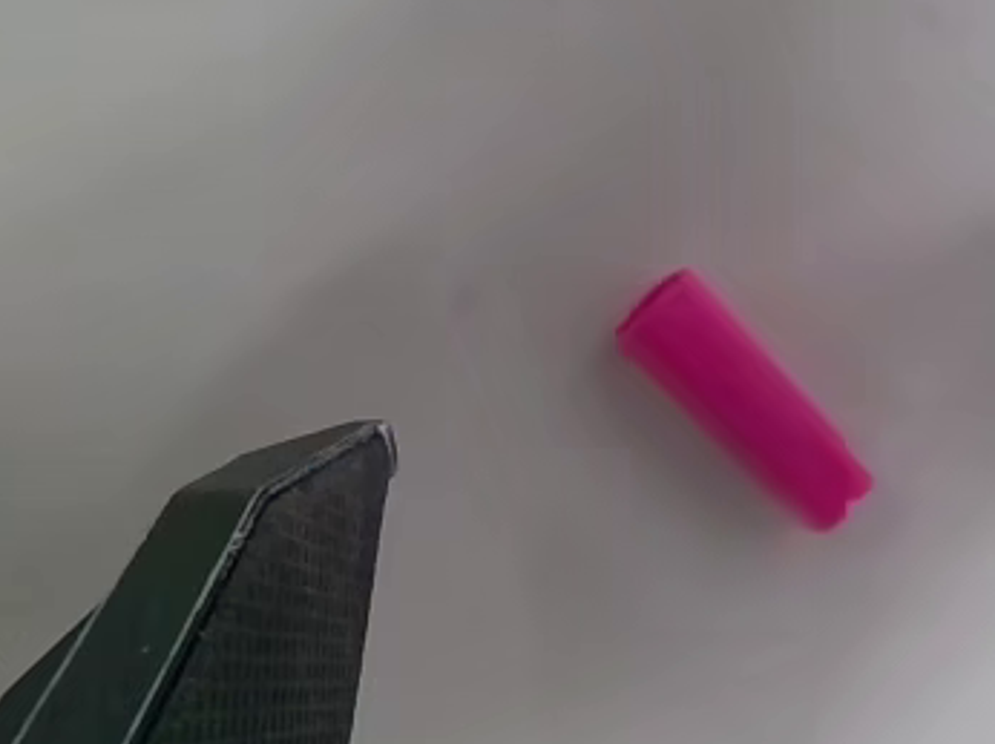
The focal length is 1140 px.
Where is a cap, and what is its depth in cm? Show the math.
Pixel: (746, 397)
Opposite edges: (643, 296), (854, 507)
Span in the image = sqrt((854 - 643)**2 + (507 - 296)**2) = 298 px
Real span ~ 3.5 cm
Distance from the camera = focal length * real span / span in the image = 1140 * 3.5 / 298 = 13.4 cm
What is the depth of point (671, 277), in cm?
13.6
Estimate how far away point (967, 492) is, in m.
0.146
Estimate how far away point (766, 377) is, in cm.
13.3
